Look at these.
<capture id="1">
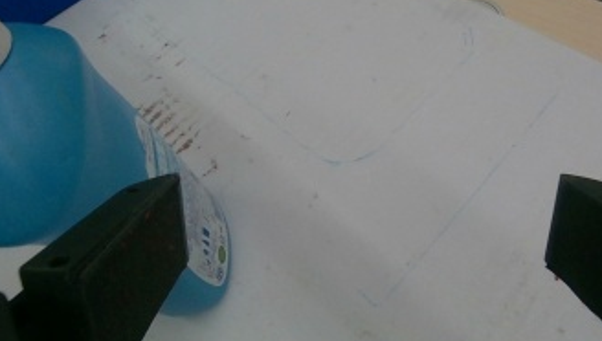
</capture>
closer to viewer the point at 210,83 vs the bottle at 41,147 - The bottle at 41,147.
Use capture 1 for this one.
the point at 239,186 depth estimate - 296 mm.
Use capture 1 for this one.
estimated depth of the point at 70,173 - 136 mm.
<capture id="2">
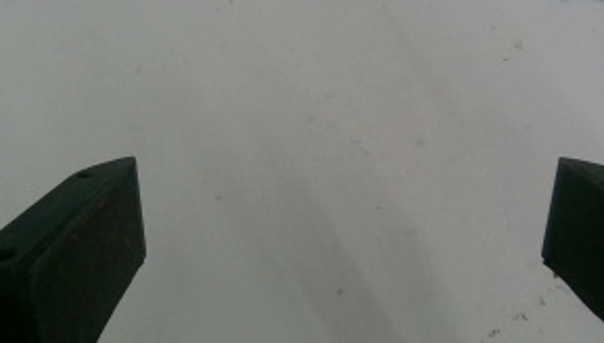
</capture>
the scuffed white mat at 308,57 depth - 187 mm.
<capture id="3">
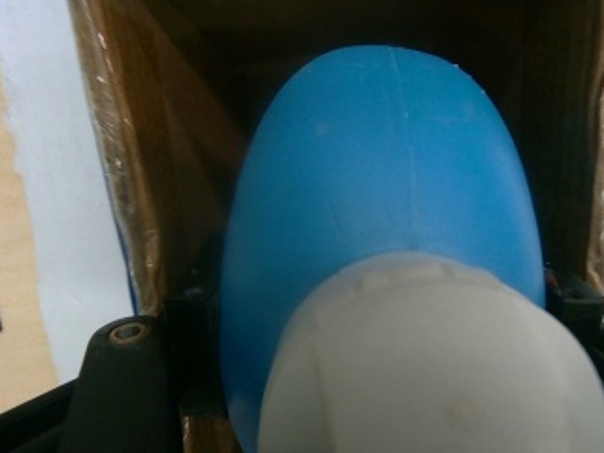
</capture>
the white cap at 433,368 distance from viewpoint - 55 mm.
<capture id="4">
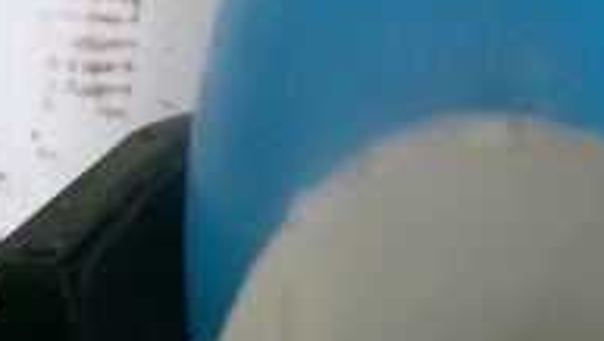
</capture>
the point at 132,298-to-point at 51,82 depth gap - 278 mm.
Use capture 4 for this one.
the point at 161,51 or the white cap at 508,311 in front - The white cap at 508,311.
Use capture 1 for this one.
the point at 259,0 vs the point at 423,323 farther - The point at 259,0.
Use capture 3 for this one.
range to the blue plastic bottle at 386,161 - 77 mm.
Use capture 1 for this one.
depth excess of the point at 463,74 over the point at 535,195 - 57 mm.
